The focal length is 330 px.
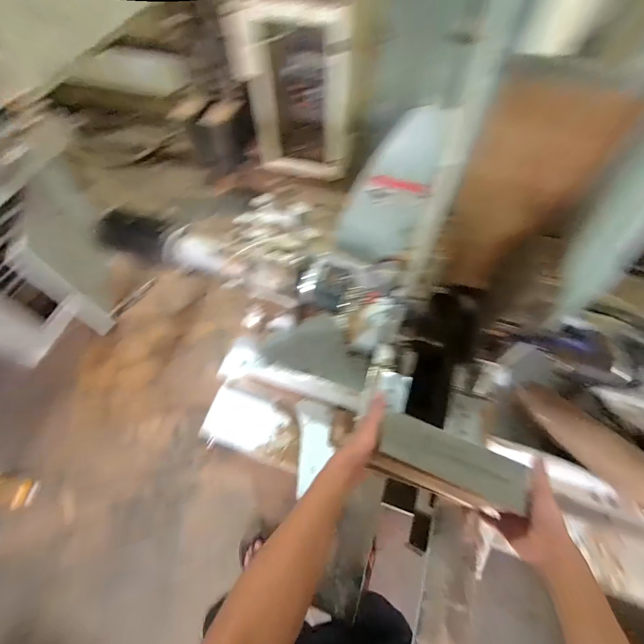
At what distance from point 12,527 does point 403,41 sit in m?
2.87

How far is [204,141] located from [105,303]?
98.2cm

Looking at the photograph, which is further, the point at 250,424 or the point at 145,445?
the point at 145,445

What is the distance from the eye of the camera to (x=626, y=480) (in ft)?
2.47

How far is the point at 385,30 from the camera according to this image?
70.83 inches

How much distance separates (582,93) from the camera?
17.98 inches

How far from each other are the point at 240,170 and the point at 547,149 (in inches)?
66.67

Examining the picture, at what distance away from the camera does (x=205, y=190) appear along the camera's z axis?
1.96m

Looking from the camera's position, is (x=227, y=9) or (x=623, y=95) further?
(x=227, y=9)

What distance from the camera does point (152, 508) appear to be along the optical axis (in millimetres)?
1269

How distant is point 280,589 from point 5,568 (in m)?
1.62

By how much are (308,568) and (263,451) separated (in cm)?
49.6

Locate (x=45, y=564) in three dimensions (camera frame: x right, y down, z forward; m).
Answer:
(-1.103, 0.968, 1.265)

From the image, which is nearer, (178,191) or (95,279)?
(95,279)

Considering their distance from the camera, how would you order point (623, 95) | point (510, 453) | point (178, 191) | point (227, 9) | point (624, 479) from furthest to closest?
point (178, 191), point (227, 9), point (624, 479), point (510, 453), point (623, 95)

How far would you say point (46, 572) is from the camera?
4.139ft

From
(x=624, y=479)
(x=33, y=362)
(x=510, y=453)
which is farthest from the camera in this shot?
(x=33, y=362)

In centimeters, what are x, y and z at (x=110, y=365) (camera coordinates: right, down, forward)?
(-99.9, 20.7, 151.5)

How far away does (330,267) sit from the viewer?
73.8 cm

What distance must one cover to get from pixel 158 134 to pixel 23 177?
1182mm

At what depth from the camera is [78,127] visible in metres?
1.82

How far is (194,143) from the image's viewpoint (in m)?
1.75

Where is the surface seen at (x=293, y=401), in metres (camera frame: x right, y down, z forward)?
(-0.076, 0.212, 0.871)
